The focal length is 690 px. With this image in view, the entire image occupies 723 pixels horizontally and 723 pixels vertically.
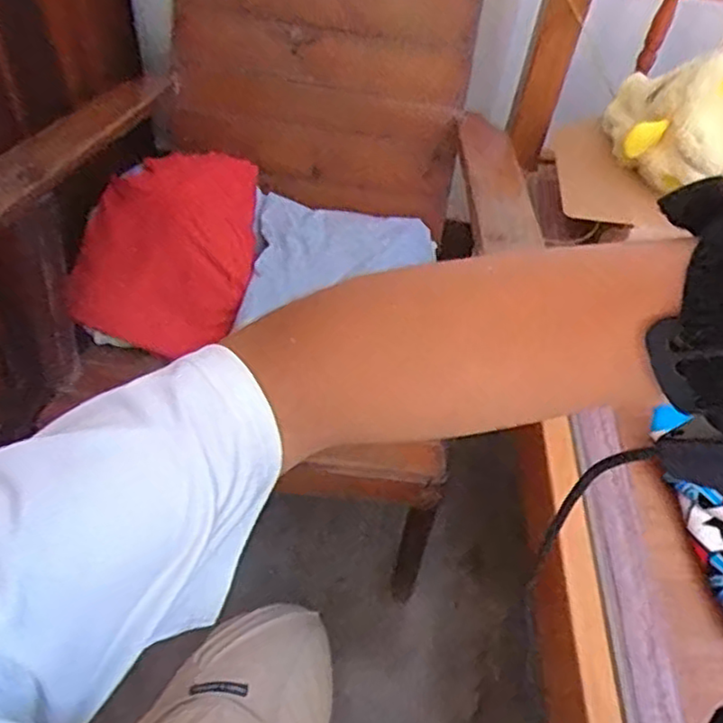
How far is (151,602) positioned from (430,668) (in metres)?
0.800

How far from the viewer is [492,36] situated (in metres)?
0.984

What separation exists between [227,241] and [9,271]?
33.3 centimetres

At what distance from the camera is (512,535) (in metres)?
1.066

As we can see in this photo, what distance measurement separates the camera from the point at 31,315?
2.647 feet

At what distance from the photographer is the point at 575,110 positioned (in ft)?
3.334

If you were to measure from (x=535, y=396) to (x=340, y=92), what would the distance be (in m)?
0.889

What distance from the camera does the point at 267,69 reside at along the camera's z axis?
1013 millimetres

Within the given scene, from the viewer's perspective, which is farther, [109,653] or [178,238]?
[178,238]

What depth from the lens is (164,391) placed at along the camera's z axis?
0.273m

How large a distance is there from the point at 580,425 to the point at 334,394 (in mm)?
546

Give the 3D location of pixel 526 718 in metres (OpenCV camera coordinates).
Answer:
(0.220, 0.474, 0.913)

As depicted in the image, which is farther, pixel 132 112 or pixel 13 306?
pixel 132 112

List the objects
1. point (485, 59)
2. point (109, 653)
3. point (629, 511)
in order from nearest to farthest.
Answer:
point (109, 653)
point (629, 511)
point (485, 59)

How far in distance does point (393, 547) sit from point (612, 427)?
0.423 m

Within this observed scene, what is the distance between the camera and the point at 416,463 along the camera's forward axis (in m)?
0.767

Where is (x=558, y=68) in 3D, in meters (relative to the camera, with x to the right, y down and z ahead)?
(0.275, -0.410, 0.961)

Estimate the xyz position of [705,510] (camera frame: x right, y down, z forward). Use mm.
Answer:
(340, 147, 679)

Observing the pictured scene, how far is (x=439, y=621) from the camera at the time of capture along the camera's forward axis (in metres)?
1.016

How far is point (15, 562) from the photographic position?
0.731ft

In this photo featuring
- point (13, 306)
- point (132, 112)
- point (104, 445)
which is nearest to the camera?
point (104, 445)

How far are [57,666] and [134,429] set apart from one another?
0.090 metres

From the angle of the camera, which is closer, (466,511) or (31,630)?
(31,630)
